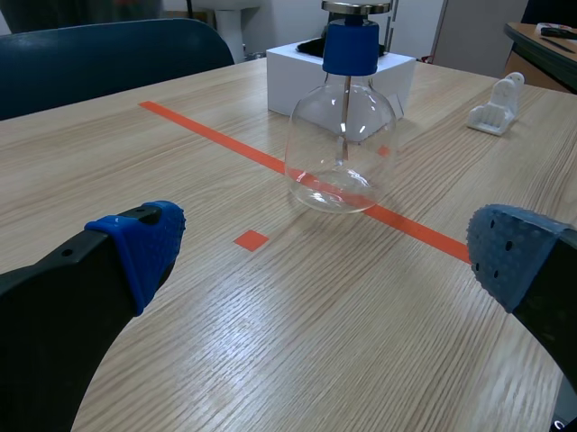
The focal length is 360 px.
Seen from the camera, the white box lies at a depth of 0.435 m.
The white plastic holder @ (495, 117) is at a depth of 0.441 m.
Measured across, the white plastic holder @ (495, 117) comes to 0.042 m.
